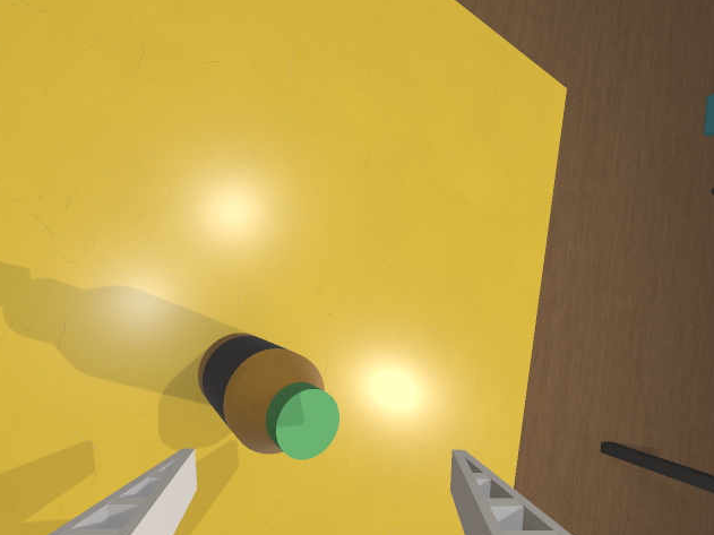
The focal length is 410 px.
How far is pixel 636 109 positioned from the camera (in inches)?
84.07

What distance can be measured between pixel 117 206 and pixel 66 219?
2.6 cm

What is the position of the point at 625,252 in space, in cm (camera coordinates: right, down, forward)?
(134.9, -7.5, 205.4)

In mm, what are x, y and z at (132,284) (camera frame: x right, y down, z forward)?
(-133, 10, 241)

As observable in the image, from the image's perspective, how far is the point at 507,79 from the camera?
0.421m

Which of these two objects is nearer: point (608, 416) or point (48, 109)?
point (48, 109)

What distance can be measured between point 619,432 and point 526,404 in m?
0.758

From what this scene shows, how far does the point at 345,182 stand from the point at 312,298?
9.4 centimetres

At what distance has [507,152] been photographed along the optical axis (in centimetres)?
42.0

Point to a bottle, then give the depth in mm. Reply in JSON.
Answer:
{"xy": [268, 396], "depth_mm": 184}

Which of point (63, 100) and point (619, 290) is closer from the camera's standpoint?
point (63, 100)

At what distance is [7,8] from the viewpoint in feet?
0.697

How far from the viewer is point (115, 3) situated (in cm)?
23.8

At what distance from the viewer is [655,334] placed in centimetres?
221.2

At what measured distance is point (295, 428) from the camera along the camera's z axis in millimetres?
172

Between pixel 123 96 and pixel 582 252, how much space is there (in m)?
1.988

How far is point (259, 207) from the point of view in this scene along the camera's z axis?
0.282 m

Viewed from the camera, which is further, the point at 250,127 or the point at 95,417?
the point at 250,127
